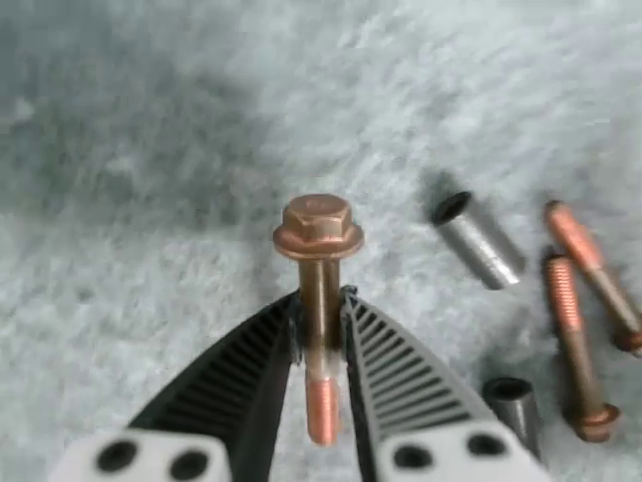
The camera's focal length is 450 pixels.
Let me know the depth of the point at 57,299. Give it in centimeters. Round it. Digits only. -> 14
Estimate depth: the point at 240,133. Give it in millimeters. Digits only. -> 153
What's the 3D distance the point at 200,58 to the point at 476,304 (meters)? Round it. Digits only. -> 0.14
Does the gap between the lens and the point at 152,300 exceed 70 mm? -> yes
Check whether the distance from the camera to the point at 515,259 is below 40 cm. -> yes
